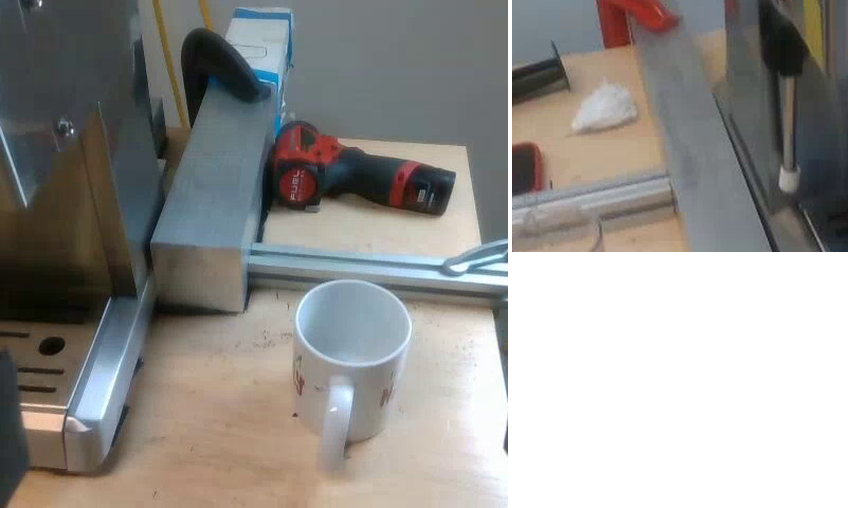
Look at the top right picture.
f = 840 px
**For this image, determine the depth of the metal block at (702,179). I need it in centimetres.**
approx. 59.0 centimetres

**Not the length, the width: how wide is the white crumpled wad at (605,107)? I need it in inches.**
approx. 1.9 inches

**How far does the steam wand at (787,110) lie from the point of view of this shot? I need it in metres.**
approx. 0.501 metres

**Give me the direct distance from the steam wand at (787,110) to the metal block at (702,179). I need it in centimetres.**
approx. 11.5 centimetres

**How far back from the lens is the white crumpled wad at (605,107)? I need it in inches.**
approx. 28.7 inches

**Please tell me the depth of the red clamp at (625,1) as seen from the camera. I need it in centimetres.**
approx. 79.9 centimetres

